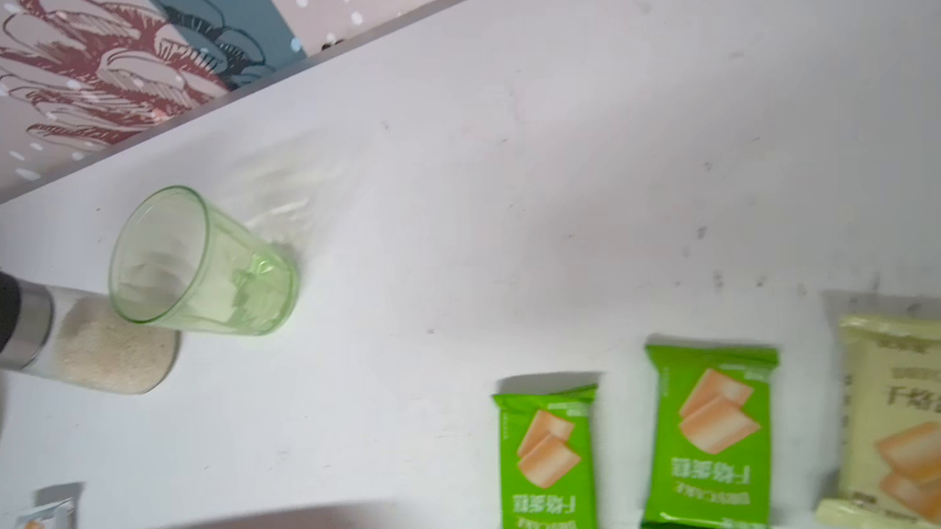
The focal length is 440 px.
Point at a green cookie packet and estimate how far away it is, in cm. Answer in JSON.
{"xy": [547, 441], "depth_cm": 20.8}
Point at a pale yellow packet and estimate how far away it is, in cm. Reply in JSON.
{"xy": [925, 370], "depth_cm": 16.7}
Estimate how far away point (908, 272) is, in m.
0.187
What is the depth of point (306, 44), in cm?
37.0
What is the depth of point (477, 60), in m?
0.291
